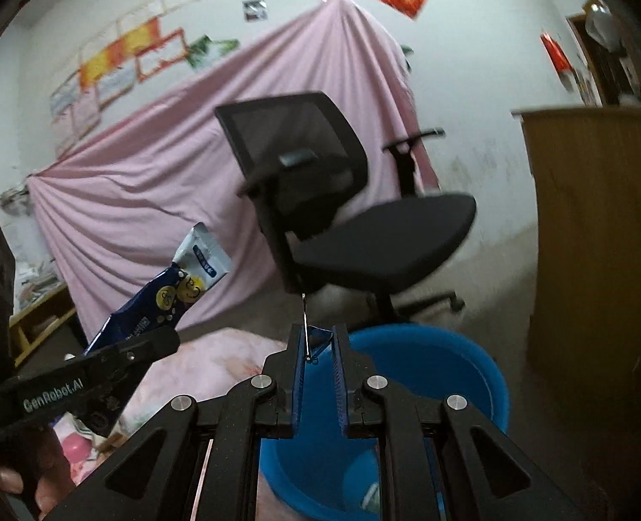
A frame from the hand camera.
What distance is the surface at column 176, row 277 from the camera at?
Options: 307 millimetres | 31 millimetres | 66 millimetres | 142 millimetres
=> 142 millimetres
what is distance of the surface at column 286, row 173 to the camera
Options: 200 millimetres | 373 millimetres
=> 373 millimetres
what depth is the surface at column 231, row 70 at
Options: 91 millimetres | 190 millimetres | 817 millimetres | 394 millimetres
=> 817 millimetres
